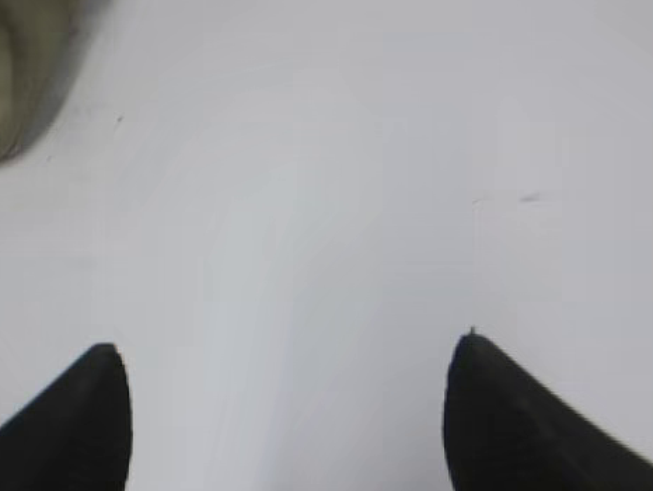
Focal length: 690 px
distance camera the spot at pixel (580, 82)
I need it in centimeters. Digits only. 42.3
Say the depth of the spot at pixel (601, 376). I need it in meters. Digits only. 0.340
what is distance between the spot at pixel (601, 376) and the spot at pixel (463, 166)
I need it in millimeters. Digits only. 132
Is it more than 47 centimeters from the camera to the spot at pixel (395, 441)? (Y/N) N.
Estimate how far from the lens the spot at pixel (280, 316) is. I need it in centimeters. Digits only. 34.6
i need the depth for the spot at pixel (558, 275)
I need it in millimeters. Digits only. 364
